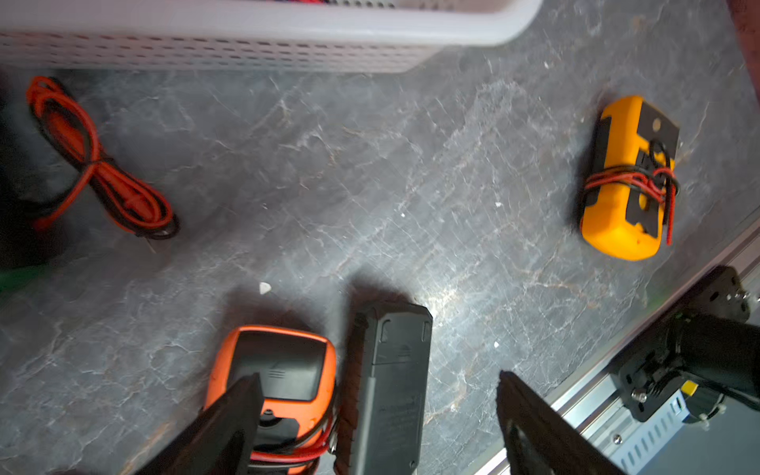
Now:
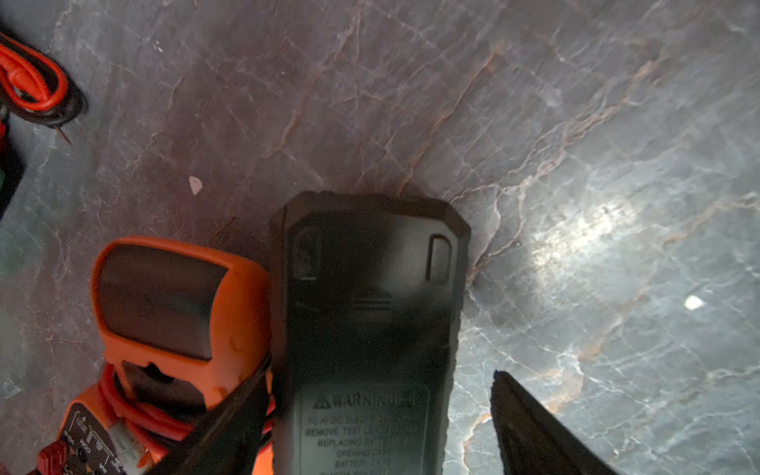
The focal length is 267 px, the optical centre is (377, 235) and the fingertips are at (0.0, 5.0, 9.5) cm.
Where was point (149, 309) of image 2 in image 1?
[275, 373]
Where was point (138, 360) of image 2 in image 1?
[261, 410]
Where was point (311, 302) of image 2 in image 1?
[384, 353]
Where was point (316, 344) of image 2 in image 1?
[384, 376]
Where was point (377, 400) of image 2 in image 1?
[403, 402]
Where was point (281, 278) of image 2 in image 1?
[373, 342]
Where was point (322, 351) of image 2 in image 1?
[385, 378]
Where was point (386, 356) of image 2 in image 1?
[408, 378]
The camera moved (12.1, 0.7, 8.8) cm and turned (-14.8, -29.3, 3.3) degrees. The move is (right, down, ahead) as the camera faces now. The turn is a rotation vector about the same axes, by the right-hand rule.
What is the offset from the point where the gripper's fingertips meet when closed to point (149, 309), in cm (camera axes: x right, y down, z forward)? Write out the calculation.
In image 1: (275, 373)
Lens distortion: small
Corrected for the turn = (275, 373) rotated by (14.8, 29.3, -3.3) degrees = (425, 290)
Disparity in x = 425 - 149 = 276 px
Pixels from centre = 425 - 377 = 48 px
Depth = (focal length · move right - pixels from centre · move ahead) / disparity = (267 · 12.1 - 48 · 8.8) / 276 = (3230.7 - 422.4) / 276 = 2808.3 / 276 = 10.2 cm
Right of the camera ≈ -8.7 cm
Down from the camera ≈ 2.6 cm
Offset = (right, down, depth) - fingertips = (-8.7, 2.6, 10.2) - (0.0, 5.0, 9.5) = (-8.7, -2.4, 0.7) cm
Would the fingertips close on that exact spot? no
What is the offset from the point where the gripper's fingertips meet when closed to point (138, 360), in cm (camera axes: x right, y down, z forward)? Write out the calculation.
In image 1: (261, 410)
Lens distortion: small
Corrected for the turn = (261, 410) rotated by (14.8, 29.3, -3.3) degrees = (416, 317)
Disparity in x = 416 - 138 = 278 px
Pixels from centre = 416 - 377 = 39 px
Depth = (focal length · move right - pixels from centre · move ahead) / disparity = (267 · 12.1 - 39 · 8.8) / 278 = (3230.7 - 343.2) / 278 = 2887.5 / 278 = 10.4 cm
Right of the camera ≈ -9.3 cm
Down from the camera ≈ 4.6 cm
Offset = (right, down, depth) - fingertips = (-9.3, 4.6, 10.4) - (0.0, 5.0, 9.5) = (-9.3, -0.4, 0.9) cm
Would the fingertips close on that exact spot? no
